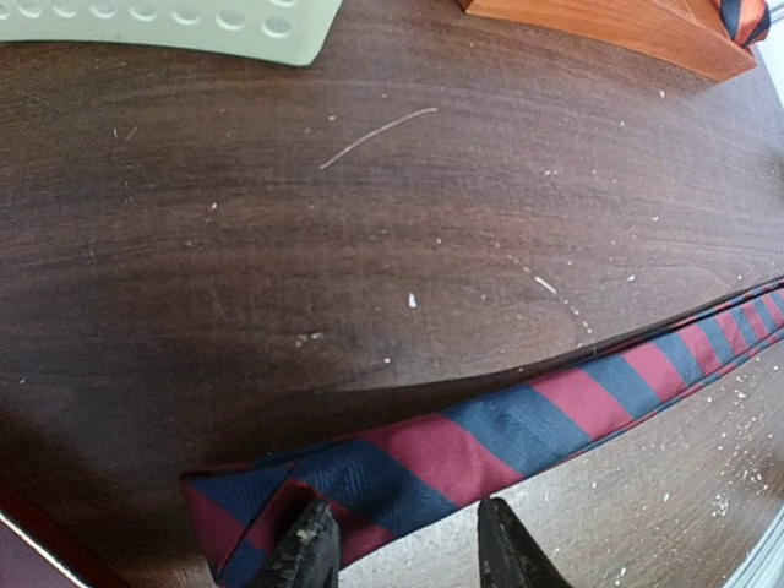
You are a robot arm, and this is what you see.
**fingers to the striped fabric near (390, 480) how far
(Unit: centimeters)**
2.8

